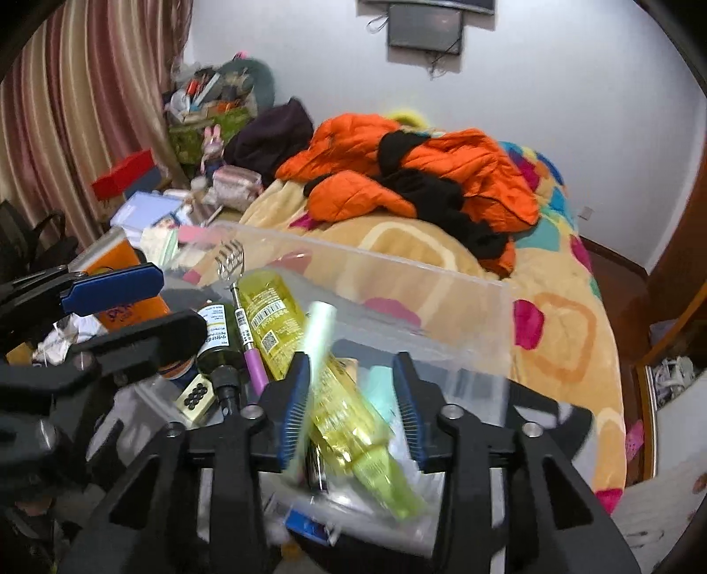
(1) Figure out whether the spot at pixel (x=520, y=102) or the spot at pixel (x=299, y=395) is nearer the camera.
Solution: I'd say the spot at pixel (x=299, y=395).
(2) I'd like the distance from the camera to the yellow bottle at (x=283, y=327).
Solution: About 18.4 cm from the camera.
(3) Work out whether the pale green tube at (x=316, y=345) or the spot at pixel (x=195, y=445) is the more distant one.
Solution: The pale green tube at (x=316, y=345), I'd say.
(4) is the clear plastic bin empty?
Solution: no, there are several things in it, including a yellow-green bottle.
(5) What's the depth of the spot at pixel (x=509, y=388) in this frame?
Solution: It's 17.9 cm away.
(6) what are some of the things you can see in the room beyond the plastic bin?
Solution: a bed, an orange and black jacket, striped curtains, a red box and a pink bunny figure
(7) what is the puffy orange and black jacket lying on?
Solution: the bed
